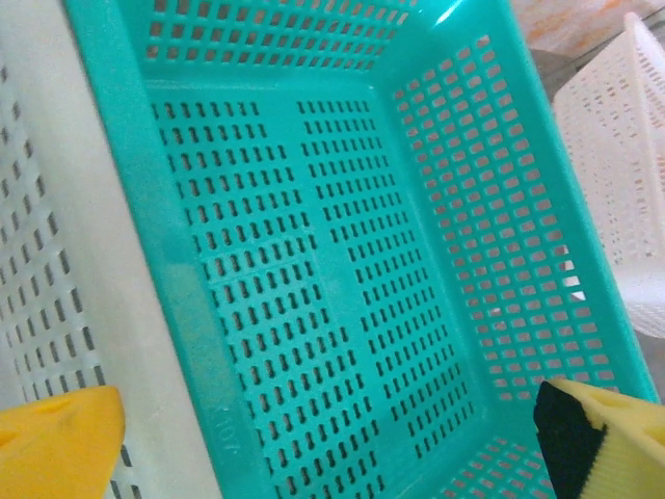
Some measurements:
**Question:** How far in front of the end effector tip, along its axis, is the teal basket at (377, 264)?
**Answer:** 18.6 cm.

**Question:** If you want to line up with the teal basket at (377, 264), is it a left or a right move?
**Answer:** Right.

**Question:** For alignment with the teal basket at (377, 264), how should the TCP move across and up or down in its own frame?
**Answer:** 3.1 cm right / 6.2 cm down.

